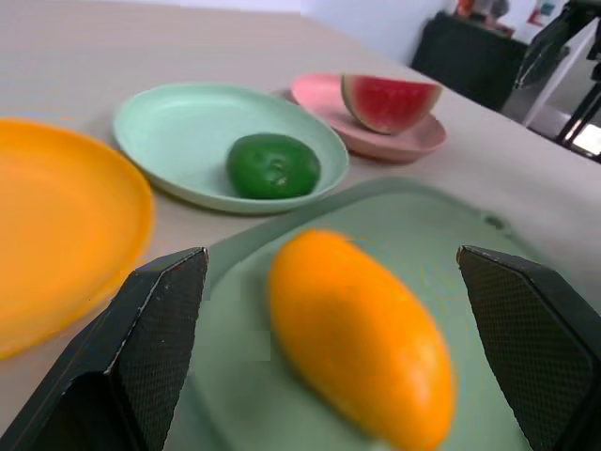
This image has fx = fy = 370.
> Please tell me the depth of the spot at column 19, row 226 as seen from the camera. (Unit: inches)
About 8.2in.
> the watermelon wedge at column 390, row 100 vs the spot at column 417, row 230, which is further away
The watermelon wedge at column 390, row 100.
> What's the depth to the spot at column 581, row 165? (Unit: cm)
About 54.4cm.
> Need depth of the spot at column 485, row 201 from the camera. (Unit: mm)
About 361mm.
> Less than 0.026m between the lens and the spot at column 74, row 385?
No.
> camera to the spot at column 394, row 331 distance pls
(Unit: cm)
About 14.4cm.
